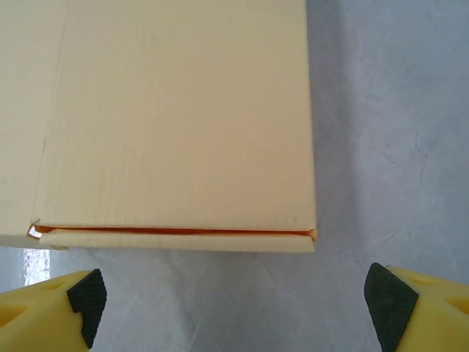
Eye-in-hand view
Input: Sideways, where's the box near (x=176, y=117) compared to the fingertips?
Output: left by 2.3 cm
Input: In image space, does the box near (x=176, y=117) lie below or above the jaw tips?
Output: above
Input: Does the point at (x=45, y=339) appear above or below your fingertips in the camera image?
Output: below
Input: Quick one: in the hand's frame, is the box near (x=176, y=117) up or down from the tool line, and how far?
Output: up by 4.4 cm
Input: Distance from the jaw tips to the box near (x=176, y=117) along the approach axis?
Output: 4.2 cm
